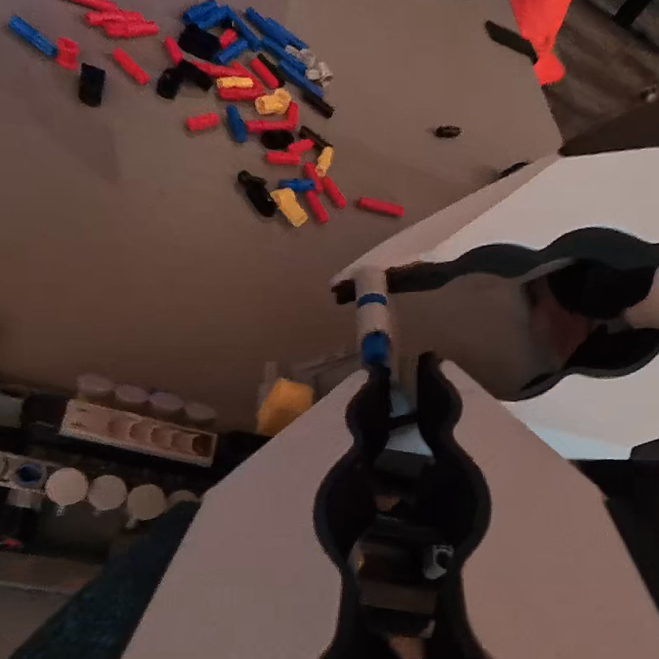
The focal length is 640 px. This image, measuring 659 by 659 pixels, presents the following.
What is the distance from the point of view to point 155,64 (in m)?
0.300

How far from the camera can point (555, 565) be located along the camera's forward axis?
0.252 ft

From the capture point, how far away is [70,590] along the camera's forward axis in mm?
153

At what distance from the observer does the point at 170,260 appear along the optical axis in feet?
0.784

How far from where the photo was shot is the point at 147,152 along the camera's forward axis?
0.266 metres

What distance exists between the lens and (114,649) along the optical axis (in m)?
0.071
